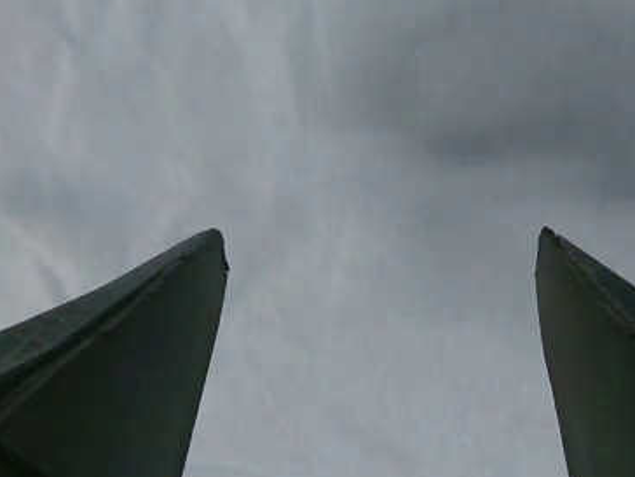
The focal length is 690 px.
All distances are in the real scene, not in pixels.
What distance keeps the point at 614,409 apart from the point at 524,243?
0.324 feet

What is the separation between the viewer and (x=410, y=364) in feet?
0.73

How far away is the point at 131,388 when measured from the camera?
0.11 m

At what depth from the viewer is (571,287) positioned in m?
0.11

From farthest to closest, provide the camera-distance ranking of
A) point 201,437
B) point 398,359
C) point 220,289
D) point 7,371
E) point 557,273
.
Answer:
point 201,437, point 398,359, point 220,289, point 557,273, point 7,371

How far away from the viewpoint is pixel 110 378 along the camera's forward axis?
0.10 meters

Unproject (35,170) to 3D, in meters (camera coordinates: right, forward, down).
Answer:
(-0.092, 0.236, -0.023)

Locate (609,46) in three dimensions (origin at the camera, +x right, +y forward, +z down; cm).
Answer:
(6.9, 15.2, -4.5)

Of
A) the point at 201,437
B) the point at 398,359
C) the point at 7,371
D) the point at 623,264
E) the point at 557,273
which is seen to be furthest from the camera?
the point at 201,437

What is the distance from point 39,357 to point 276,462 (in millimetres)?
197

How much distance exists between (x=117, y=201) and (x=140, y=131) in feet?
0.10

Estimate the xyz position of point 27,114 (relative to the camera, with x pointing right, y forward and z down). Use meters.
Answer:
(-0.091, 0.225, -0.040)

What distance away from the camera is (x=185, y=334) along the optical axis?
130mm

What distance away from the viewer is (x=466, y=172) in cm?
18.2

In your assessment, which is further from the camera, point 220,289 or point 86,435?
point 220,289

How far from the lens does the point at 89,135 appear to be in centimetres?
22.0

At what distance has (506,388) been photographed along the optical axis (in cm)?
21.4

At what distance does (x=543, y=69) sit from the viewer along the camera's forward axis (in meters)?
0.16

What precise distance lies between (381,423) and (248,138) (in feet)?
0.36

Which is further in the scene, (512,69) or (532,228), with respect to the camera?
(532,228)

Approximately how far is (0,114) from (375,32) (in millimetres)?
130

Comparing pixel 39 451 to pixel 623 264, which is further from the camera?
pixel 623 264

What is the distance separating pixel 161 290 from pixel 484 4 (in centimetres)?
10.0
